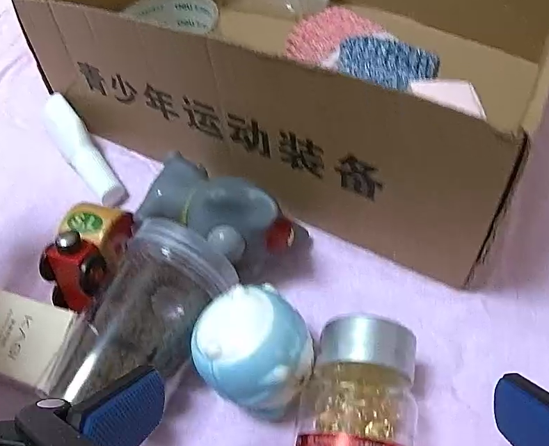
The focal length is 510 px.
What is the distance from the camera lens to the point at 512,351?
0.217 meters

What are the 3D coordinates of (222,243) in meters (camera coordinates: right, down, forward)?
(-0.022, 0.008, 0.221)

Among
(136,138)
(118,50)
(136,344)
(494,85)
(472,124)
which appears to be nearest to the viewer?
(472,124)

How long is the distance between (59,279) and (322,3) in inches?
11.44

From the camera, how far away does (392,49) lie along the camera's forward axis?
0.266 metres

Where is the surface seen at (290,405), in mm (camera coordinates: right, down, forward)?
(6, 78, 214)

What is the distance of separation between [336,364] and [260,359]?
2.9 centimetres

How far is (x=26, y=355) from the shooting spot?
215 mm

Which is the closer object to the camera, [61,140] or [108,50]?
[108,50]

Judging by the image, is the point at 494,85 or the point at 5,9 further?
the point at 5,9

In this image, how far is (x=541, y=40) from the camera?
12.68 inches

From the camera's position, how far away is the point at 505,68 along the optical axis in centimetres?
33.9

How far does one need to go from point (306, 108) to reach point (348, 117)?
18 mm

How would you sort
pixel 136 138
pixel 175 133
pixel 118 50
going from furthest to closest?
pixel 136 138 → pixel 175 133 → pixel 118 50

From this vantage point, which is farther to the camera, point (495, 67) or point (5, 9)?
point (5, 9)

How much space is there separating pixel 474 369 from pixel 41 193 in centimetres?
26.8

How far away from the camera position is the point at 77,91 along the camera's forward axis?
0.303 metres

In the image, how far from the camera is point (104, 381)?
191 millimetres

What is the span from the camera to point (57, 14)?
249 millimetres

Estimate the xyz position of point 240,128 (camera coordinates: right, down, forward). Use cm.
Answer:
(-1.6, -4.4, 23.8)

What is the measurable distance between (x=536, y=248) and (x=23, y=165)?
1.055ft

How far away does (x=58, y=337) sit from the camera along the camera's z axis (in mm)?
219

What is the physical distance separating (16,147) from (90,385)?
21.9cm
